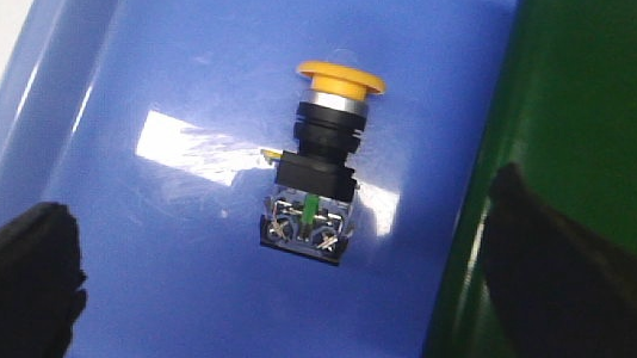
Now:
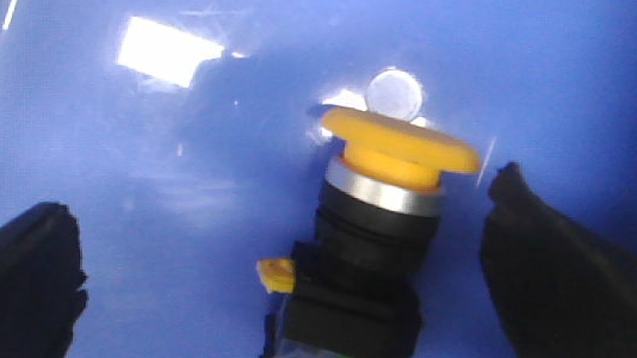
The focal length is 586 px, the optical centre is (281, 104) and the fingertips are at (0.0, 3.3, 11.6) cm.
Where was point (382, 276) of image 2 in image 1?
[333, 148]
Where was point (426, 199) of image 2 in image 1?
[358, 105]
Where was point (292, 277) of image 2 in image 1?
[280, 152]
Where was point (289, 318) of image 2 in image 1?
[278, 173]
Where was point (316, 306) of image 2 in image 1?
[294, 166]
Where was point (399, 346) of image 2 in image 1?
[342, 189]
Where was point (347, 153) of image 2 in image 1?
[313, 84]
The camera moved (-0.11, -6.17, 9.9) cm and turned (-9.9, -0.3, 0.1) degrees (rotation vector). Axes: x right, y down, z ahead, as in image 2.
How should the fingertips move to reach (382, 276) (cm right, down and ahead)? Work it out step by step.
Same point in image 1: (333, 148)
Lens distortion: small
With the camera's turn undone = (333, 148) rotated by (9.9, 0.3, -0.1) degrees = (336, 46)
Disparity in y = 46 - 276 = -230 px
Pixels from centre = 46 - 104 = -58 px
Depth = (focal length * move down - pixels from centre * move ahead) / disparity = (586 * (-6.17) - (-58) * 9.9) / (-230) = (-3615.62 - (-574.2)) / (-230) = -3041.42 / (-230) = 13.2 cm
Right of the camera = (x - centre x) * depth / focal length = (382 - 281) * 13.2 / 586 = 2.3 cm
Down from the camera = (y - centre y) * depth / focal length = (276 - 104) * 13.2 / 586 = 3.9 cm
Offset = (right, down, depth) - fingertips = (2.3, 3.9, 13.2) - (0.0, 3.3, 11.6) = (2.3, 0.6, 1.6) cm
Between the fingers? maybe
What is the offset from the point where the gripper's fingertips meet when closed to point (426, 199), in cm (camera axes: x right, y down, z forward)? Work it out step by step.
Same point in image 1: (358, 105)
Lens distortion: small
With the camera's turn undone = (358, 105) rotated by (9.9, 0.3, -0.1) degrees = (362, 3)
Disparity in y = 3 - 199 = -196 px
Pixels from centre = 3 - 104 = -101 px
Depth = (focal length * move down - pixels from centre * move ahead) / disparity = (586 * (-6.17) - (-101) * 9.9) / (-196) = (-3615.62 - (-999.9)) / (-196) = -2615.72 / (-196) = 13.3 cm
Right of the camera = (x - centre x) * depth / focal length = (426 - 281) * 13.3 / 586 = 3.3 cm
Down from the camera = (y - centre y) * depth / focal length = (199 - 104) * 13.3 / 586 = 2.2 cm
Offset = (right, down, depth) - fingertips = (3.3, 2.2, 13.3) - (0.0, 3.3, 11.6) = (3.3, -1.1, 1.7) cm
Between the fingers? no
